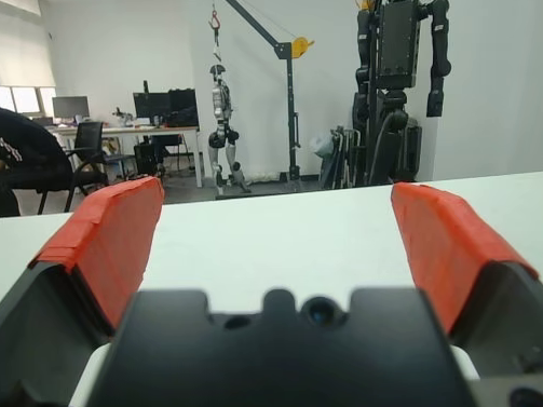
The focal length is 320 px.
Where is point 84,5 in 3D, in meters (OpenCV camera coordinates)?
(-2.358, -2.493, 4.231)

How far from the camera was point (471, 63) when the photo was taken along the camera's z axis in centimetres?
240.0

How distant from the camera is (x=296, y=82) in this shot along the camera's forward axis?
342.4cm

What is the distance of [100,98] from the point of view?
15.030 feet

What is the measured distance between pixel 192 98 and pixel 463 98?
2824mm

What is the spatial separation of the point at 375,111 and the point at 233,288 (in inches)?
79.37

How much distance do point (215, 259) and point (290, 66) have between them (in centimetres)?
303.2

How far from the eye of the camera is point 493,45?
2.350 m

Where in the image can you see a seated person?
(14, 158)

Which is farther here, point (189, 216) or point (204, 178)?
point (204, 178)

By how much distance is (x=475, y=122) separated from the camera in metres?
2.526

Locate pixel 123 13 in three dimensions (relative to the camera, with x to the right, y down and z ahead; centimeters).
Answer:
(-186.3, -239.2, 423.0)

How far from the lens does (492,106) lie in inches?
97.49

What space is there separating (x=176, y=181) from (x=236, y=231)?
4082 mm

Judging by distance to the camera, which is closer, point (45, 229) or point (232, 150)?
point (45, 229)

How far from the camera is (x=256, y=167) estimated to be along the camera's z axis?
146.49 inches

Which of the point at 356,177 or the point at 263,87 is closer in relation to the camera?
the point at 356,177

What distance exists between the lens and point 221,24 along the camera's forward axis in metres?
3.303
